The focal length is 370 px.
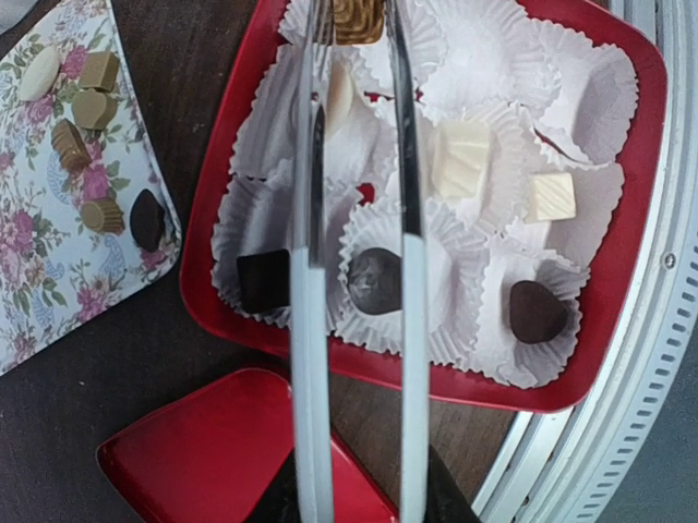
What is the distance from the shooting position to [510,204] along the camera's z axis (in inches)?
6.23

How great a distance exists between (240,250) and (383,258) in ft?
0.23

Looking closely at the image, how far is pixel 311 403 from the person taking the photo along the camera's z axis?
6.2 centimetres

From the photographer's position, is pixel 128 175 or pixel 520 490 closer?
pixel 128 175

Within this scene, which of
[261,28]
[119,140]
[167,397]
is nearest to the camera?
[261,28]

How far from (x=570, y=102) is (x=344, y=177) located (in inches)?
5.32

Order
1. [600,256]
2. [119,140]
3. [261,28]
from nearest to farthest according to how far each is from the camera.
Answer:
[261,28] < [600,256] < [119,140]

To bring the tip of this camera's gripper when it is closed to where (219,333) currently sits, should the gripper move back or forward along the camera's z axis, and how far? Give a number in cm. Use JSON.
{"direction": "forward", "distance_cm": 4.0}

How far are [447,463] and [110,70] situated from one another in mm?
315

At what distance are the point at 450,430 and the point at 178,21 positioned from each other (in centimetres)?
29.7

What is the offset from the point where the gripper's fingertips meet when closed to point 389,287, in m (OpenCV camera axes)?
(0.013, -0.046, 0.075)

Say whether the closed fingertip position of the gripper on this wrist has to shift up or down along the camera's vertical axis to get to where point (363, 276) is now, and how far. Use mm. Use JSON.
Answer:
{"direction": "up", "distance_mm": 51}

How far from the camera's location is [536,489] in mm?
211

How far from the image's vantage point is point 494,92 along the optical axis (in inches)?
6.37

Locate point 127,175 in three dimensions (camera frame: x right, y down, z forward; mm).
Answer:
(-133, -55, 178)

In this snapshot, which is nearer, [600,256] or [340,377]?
[600,256]

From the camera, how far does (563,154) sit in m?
0.15

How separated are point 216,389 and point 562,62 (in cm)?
27.1

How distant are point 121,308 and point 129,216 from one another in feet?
0.19

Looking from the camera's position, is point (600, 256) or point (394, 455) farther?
point (394, 455)

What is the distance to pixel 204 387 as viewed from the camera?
191 millimetres

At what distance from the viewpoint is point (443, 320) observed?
7.29 inches

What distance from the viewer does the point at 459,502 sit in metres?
0.06

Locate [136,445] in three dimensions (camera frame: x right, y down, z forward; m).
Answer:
(-0.159, 0.124, 0.211)

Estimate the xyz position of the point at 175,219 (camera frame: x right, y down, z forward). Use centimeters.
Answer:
(-9.2, -2.6, 16.7)

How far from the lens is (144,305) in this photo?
0.19 meters

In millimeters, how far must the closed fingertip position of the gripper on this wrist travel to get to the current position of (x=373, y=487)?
140
